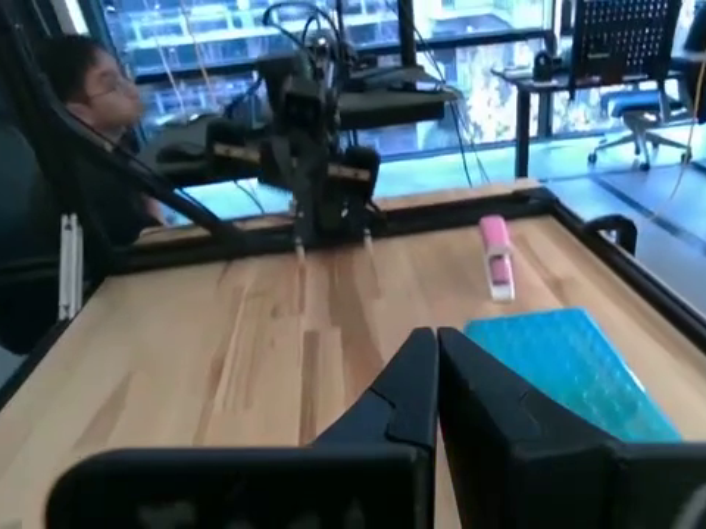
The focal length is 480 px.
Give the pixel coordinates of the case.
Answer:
(580, 373)

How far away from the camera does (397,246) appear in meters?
0.739

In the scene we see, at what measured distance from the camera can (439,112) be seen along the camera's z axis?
105.8 cm

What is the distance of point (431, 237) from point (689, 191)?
2806 mm

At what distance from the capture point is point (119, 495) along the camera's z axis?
1.51 inches

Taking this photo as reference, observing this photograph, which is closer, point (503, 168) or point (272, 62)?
point (272, 62)

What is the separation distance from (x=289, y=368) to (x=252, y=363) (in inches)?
1.74

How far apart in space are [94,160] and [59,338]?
0.245 meters

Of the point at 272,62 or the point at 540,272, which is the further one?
the point at 540,272

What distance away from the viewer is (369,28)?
314.4 cm

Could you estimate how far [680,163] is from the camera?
315.5cm

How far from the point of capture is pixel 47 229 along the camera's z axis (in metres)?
0.821

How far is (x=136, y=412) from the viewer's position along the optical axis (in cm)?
49.7

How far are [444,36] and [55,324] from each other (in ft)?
10.806

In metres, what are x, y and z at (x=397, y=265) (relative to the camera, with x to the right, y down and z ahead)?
(0.066, 0.001, 0.688)

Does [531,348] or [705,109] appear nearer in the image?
[531,348]

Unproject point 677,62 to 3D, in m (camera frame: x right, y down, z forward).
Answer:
(1.615, -1.009, 2.246)

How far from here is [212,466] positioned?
0.037 metres
